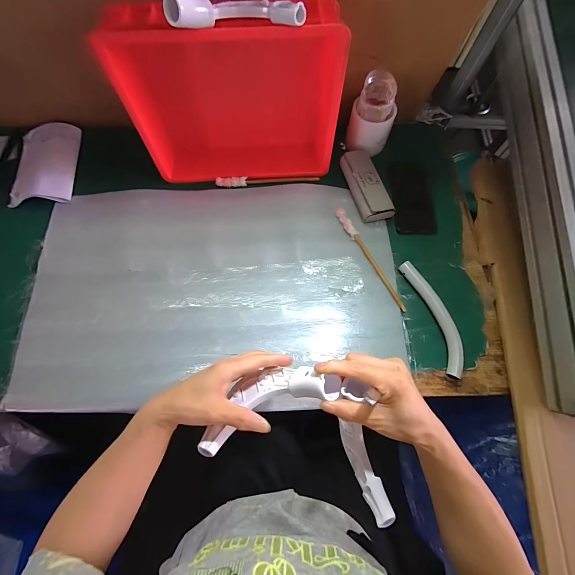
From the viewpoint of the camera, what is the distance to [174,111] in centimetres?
52.0

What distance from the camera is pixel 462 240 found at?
1.871 ft

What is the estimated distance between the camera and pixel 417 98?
591 millimetres

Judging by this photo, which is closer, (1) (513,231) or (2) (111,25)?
(2) (111,25)

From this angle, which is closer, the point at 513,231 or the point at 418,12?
the point at 418,12

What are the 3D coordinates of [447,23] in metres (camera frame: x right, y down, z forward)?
(0.267, -0.441, 0.484)

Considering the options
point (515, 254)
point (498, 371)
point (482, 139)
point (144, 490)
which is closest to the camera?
point (144, 490)

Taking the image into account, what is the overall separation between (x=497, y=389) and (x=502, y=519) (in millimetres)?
230

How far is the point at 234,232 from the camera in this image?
1.852ft

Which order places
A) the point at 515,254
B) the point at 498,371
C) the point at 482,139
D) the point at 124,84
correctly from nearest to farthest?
the point at 124,84 < the point at 498,371 < the point at 515,254 < the point at 482,139

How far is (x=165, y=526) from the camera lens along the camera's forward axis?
0.402 metres

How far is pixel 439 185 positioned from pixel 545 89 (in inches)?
8.14

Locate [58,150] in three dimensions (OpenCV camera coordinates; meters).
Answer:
(-0.490, -0.293, 0.620)

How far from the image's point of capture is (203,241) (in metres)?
0.555

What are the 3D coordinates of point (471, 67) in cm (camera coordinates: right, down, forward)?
(35.3, -42.2, 55.7)

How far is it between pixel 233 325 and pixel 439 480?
1.144ft

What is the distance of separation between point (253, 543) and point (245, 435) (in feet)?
0.649

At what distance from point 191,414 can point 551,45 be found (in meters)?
0.798

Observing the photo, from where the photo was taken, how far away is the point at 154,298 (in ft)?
1.688

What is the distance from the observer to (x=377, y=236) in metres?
0.563

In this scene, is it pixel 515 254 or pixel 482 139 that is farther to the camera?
pixel 482 139

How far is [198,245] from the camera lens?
21.75 inches

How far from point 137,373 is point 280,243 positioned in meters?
0.336
